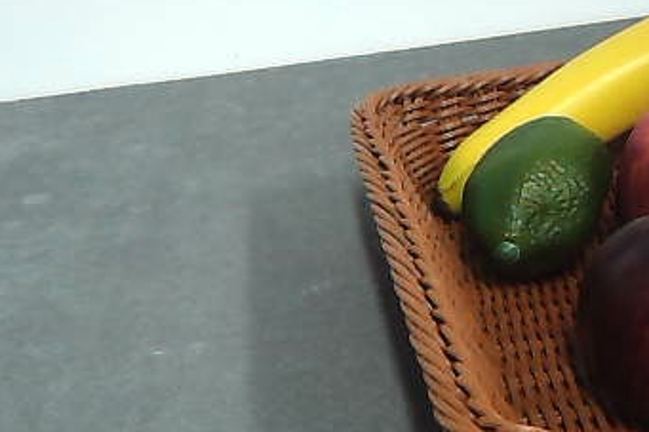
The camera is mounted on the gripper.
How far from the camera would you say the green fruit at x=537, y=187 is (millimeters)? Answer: approximately 341 mm
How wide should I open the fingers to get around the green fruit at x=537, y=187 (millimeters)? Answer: approximately 70 mm
